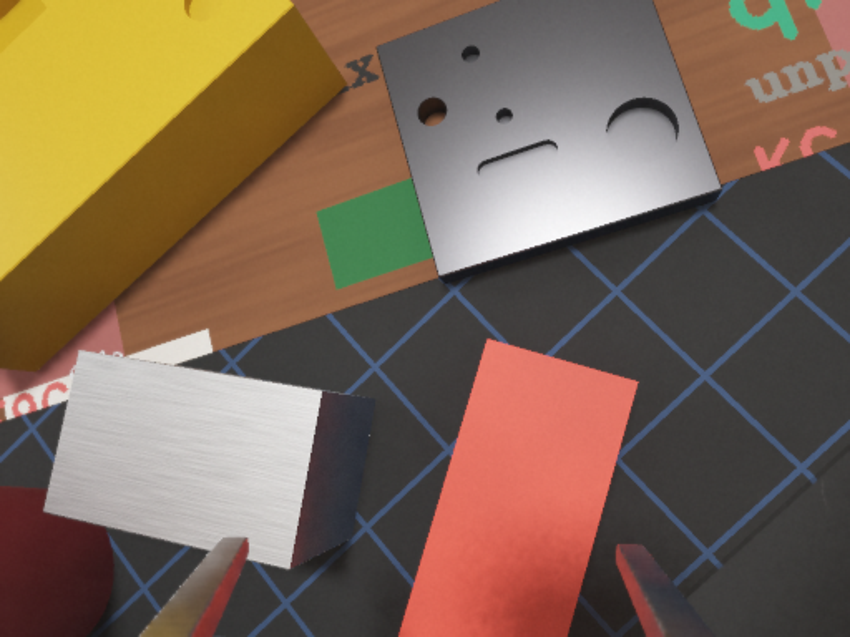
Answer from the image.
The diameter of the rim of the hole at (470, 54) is 6 mm.
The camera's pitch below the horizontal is 75 deg.
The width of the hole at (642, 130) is 23 mm.
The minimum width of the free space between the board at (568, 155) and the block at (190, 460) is 47 mm.
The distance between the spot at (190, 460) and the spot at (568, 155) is 153 mm.
